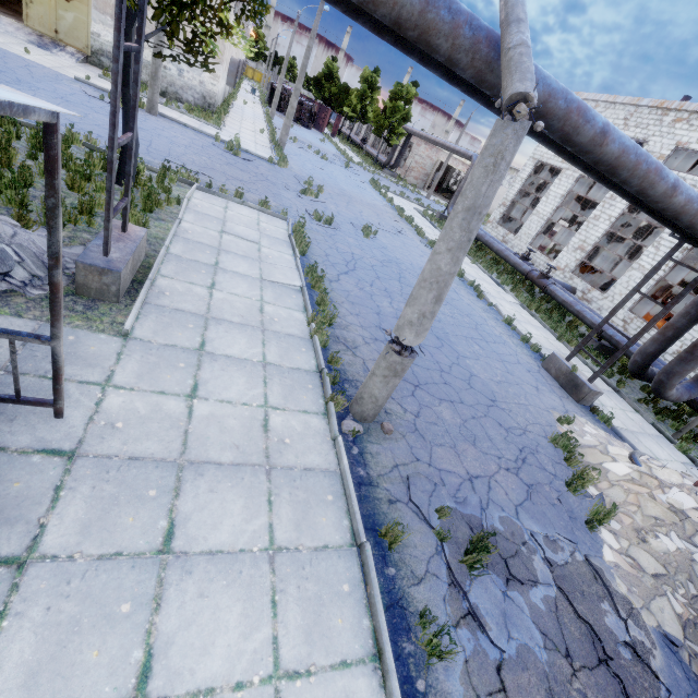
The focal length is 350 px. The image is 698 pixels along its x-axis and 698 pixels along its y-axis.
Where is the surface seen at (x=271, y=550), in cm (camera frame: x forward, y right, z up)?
(363, -81, -210)

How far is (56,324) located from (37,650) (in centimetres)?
248

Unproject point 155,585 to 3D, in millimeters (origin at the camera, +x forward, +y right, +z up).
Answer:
(3023, -1677, -2046)

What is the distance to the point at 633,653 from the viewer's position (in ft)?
14.7

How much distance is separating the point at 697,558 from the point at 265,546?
23.4 ft

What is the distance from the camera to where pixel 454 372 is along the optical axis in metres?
8.58

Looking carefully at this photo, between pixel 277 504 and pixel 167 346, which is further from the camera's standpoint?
pixel 167 346

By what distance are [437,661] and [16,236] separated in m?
7.79

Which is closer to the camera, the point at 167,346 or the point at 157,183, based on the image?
the point at 167,346

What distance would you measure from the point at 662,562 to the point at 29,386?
940 cm

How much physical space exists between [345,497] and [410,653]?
1653 mm

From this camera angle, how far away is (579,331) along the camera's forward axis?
17.7 meters

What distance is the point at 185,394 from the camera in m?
4.72

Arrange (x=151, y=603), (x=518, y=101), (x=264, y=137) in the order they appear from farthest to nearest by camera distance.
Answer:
(x=264, y=137) → (x=518, y=101) → (x=151, y=603)

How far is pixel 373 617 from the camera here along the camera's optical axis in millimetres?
3506

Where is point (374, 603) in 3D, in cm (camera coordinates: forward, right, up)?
(354, 26, -259)

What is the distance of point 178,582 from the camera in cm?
310

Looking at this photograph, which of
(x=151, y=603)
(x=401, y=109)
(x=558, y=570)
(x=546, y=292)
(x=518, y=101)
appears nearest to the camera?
(x=151, y=603)

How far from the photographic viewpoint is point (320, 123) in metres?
50.2

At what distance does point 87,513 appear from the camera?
3225 mm

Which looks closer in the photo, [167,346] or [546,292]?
[167,346]

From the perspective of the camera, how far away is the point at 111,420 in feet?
13.1

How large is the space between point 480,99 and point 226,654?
803cm
